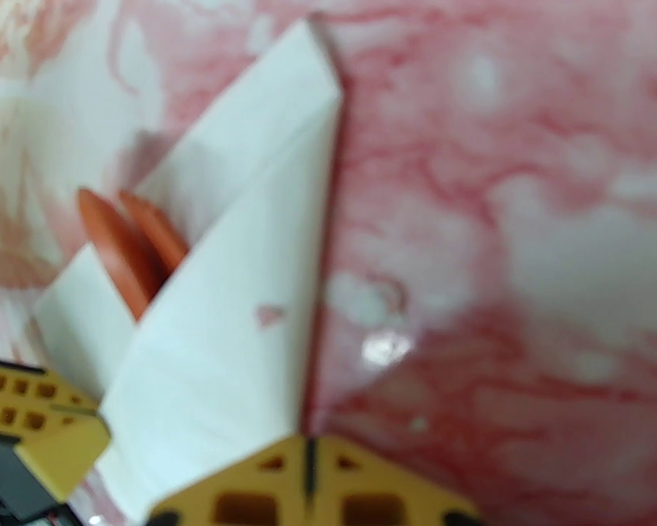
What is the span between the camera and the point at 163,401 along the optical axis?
0.407 ft

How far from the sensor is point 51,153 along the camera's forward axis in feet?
0.55

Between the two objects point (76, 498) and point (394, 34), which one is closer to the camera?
point (394, 34)

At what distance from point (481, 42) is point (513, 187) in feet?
0.07

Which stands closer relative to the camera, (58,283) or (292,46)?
(292,46)

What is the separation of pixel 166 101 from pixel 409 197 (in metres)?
0.07

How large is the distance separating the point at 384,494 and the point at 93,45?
14.9cm

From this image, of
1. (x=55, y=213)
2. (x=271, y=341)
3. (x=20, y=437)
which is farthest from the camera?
(x=55, y=213)

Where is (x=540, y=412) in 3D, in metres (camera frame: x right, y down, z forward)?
(0.032, 0.023, 0.066)

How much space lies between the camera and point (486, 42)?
5.9cm

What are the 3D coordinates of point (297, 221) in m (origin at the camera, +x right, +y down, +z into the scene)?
(-0.005, -0.007, 0.084)

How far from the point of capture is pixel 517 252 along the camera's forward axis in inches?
2.51

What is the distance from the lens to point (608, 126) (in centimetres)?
5.2

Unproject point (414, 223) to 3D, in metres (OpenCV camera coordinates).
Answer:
(0.013, -0.006, 0.073)

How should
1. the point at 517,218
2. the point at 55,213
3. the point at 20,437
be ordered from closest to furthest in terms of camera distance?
the point at 517,218 < the point at 20,437 < the point at 55,213

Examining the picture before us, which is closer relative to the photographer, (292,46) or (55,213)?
(292,46)

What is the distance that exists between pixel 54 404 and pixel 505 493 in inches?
6.51

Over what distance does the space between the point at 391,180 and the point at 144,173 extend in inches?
2.97

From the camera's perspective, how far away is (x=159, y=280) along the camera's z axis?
0.340 ft

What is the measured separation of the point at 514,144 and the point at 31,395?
19.0 cm

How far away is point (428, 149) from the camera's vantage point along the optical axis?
0.227 ft

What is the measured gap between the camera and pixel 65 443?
0.493 ft

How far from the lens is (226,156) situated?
9.4 centimetres
